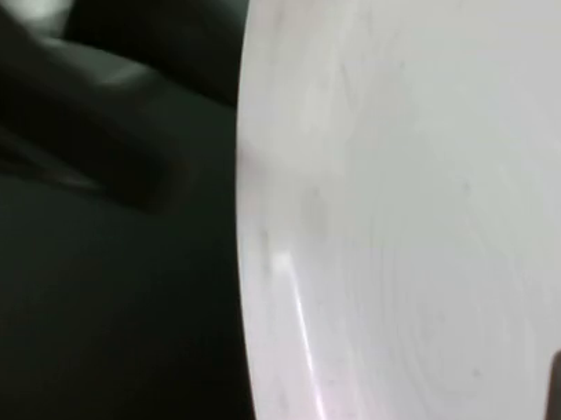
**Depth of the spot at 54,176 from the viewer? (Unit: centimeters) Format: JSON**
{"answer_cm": 20.5}

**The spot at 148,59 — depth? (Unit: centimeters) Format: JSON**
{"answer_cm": 24.9}

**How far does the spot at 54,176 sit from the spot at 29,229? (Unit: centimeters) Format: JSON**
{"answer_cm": 44.8}

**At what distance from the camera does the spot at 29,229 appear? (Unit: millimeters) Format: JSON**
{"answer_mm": 633}

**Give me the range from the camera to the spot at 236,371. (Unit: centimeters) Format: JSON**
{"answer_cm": 51.7}

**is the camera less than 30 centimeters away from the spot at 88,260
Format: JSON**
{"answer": false}

